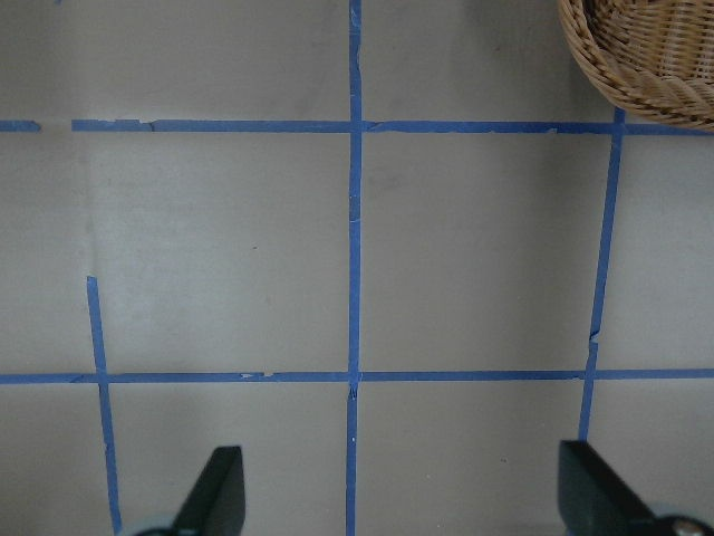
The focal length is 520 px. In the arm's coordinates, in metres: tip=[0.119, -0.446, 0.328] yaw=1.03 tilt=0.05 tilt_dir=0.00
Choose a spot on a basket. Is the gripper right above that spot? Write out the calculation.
Basket: pixel (645, 50)
Spot straight below the gripper: (363, 274)
Error right in the picture ~ 0.244 m
Error up in the picture ~ 0.192 m
Picture right, in the arm's axes = (cos(yaw), sin(yaw)) = (cos(1.03), sin(1.03)) = (0.515, 0.857)
Picture up, in the arm's axes = (-sin(yaw), cos(yaw)) = (-0.857, 0.515)
Move = error right * picture right + error up * picture up = 0.244 * (0.515, 0.857) + 0.192 * (-0.857, 0.515) = (-0.039, 0.308) m
Goal = tip + move = (0.119, -0.446) + (-0.039, 0.308) = (0.080, -0.138) m
Distance to move = sqrt((-0.039)**2 + 0.308**2) = 0.310 m
Lined up (within 0.02 m)? 0.310 >= 0.02, so no
